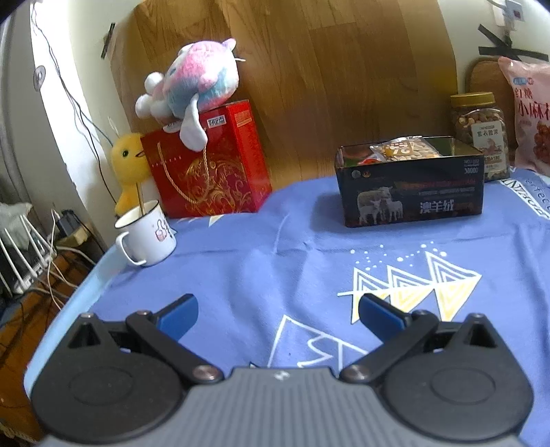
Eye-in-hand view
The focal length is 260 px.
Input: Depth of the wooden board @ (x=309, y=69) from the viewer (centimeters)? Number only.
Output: 41.0
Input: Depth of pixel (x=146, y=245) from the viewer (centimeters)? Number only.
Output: 36.9
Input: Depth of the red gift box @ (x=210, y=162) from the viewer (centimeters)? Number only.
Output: 44.1
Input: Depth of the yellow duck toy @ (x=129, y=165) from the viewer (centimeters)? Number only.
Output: 49.1
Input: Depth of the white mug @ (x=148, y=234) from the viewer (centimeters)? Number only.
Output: 36.6
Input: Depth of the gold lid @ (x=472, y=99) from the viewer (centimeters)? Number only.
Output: 28.2
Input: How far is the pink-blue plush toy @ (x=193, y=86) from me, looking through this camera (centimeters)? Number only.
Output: 37.1
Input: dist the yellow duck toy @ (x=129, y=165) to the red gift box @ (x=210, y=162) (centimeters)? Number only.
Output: 22.2
